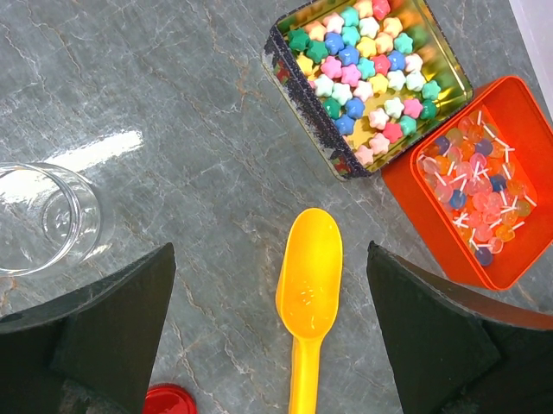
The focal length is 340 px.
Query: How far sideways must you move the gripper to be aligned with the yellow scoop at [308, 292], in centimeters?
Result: My estimate is 3.5 centimeters right.
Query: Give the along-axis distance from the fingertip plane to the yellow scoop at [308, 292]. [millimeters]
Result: The yellow scoop at [308, 292]: 73 millimeters.
